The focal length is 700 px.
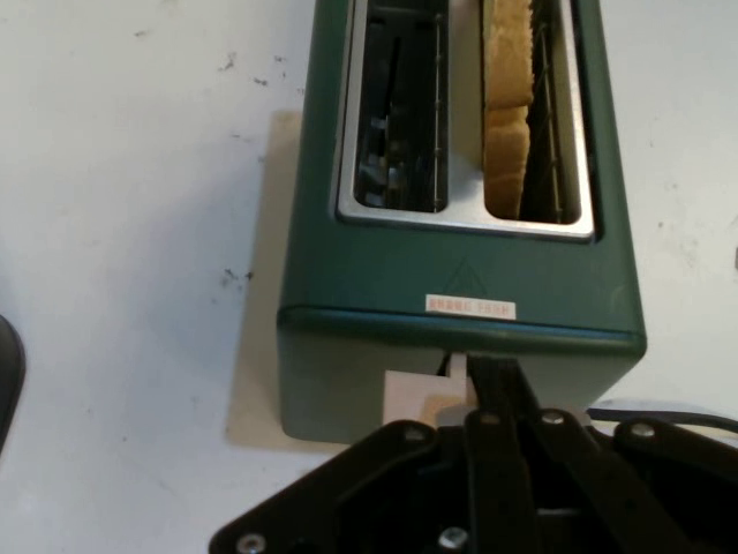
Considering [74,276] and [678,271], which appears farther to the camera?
[678,271]

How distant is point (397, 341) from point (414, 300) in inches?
0.58

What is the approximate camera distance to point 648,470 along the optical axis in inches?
5.18

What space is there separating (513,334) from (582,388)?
0.051 metres

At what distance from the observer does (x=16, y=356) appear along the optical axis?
373 millimetres

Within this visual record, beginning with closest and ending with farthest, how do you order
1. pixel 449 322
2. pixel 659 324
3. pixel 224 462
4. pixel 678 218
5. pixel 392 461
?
pixel 392 461 → pixel 449 322 → pixel 224 462 → pixel 659 324 → pixel 678 218

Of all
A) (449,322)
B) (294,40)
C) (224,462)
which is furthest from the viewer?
(294,40)

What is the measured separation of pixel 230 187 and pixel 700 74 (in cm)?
34.9

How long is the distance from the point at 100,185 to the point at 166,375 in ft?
0.441

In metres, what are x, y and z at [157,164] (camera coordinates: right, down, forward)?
(-0.134, -0.071, 0.443)

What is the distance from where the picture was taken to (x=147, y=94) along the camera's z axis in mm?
468

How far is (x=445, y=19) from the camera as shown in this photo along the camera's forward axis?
11.94 inches

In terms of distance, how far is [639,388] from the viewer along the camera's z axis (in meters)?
0.396

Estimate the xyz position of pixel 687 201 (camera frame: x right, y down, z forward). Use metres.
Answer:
(0.207, -0.049, 0.459)

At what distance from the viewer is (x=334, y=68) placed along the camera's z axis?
0.285m

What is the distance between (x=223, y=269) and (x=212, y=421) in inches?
3.60

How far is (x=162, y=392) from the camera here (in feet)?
1.229

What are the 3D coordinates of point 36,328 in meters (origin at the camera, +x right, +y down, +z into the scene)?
(-0.183, 0.029, 0.387)

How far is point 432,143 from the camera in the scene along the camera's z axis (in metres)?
0.302

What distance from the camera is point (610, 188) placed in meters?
0.262

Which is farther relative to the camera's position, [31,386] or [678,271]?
[678,271]

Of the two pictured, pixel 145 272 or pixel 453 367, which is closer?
pixel 453 367

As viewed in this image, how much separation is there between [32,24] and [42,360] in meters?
0.253
